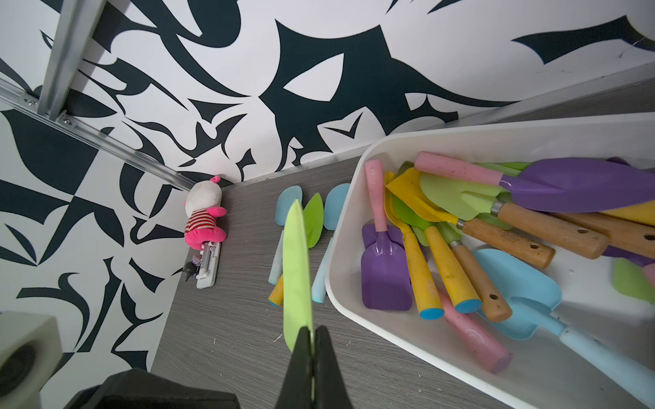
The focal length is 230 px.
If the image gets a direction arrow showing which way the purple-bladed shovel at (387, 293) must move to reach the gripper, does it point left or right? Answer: left
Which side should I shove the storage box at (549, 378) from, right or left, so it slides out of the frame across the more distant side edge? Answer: right
